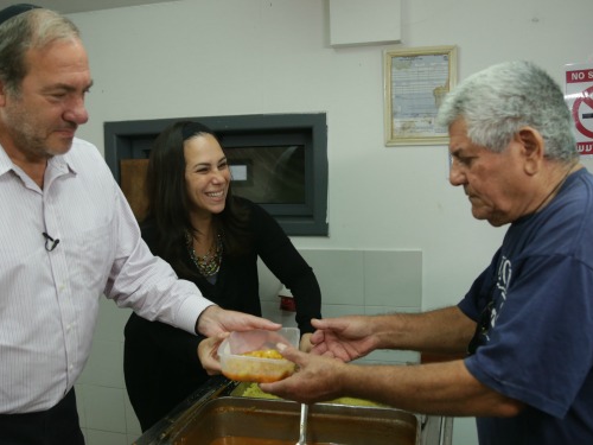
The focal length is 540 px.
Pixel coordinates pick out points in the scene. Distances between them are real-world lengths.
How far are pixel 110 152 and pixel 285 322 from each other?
1.24m

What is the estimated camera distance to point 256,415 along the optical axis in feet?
5.21

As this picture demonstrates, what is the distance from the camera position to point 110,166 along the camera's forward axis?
9.02 feet

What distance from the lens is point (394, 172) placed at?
95.6 inches

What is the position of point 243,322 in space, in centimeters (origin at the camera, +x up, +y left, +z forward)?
(-30, 16, 161)

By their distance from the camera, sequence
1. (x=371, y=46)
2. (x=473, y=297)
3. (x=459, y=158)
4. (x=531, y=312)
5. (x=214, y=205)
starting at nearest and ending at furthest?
(x=531, y=312) → (x=459, y=158) → (x=473, y=297) → (x=214, y=205) → (x=371, y=46)

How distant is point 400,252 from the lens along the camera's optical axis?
2.45 metres

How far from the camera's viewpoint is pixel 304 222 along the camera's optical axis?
2573 millimetres

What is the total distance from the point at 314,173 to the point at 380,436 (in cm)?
130

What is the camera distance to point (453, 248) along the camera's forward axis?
2416mm

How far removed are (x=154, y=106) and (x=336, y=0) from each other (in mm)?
1023

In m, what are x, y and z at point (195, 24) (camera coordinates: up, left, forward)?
(0.95, 0.49, 2.58)

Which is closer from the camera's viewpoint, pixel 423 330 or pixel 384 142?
pixel 423 330

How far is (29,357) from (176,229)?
2.62ft

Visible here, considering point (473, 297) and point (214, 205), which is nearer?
point (473, 297)

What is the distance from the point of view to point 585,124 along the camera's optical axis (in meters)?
2.24

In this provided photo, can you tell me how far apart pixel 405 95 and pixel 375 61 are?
7.9 inches

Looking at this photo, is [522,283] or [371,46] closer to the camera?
[522,283]

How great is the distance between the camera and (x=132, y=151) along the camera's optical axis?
285cm

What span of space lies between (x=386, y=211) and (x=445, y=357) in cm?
69

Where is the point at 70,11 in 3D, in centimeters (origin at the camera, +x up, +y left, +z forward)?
(107, 114, 272)

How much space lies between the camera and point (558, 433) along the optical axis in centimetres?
104

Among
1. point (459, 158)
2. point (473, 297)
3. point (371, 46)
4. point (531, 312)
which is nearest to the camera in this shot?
point (531, 312)
